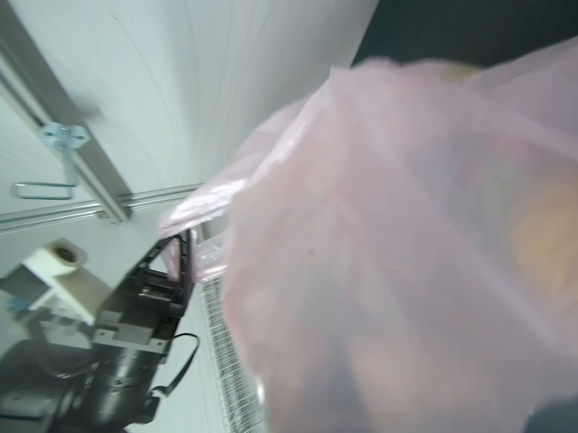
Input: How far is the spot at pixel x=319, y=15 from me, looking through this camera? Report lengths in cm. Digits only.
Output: 48.3
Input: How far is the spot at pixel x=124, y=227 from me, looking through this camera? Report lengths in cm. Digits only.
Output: 76.4
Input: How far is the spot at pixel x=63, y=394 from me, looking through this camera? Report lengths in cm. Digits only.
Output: 28.8
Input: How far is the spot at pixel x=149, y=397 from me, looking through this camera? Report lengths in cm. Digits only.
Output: 33.3
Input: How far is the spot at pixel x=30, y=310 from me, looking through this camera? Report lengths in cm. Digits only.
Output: 28.9
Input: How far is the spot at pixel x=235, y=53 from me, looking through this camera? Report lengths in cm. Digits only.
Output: 49.6
